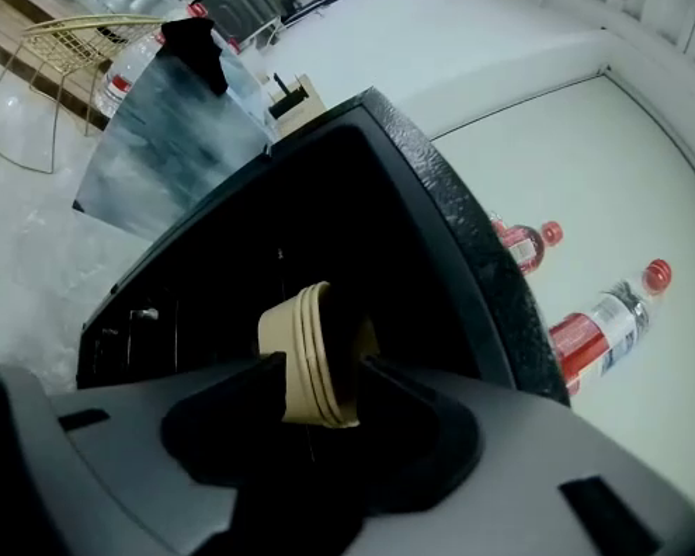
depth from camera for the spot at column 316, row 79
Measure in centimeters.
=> around 82.6 centimetres
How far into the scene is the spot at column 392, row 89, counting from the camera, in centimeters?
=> around 60.6 centimetres
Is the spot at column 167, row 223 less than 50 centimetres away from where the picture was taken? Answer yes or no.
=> no
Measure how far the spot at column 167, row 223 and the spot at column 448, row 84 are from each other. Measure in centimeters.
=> around 127.5 centimetres
